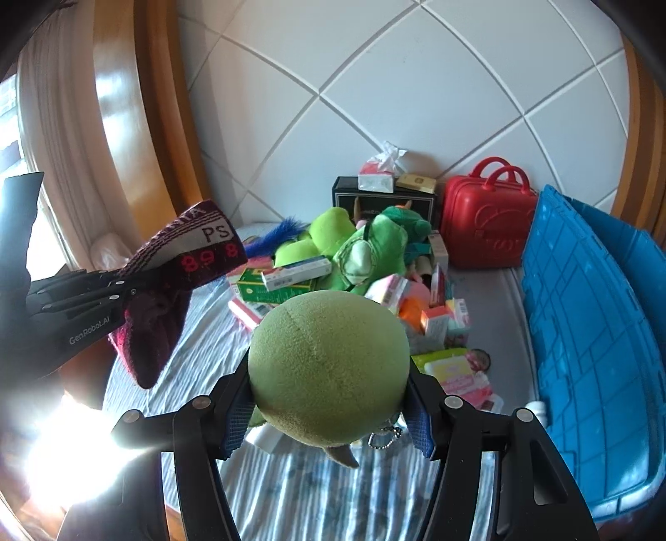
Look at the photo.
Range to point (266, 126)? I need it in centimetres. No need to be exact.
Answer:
68 centimeters
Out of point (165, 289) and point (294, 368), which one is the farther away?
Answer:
Point (165, 289)
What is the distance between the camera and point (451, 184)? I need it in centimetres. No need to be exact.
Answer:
55 centimeters
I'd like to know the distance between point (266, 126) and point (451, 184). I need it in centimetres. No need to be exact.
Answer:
57 centimeters
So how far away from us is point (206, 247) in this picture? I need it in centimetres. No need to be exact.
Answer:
22 centimeters
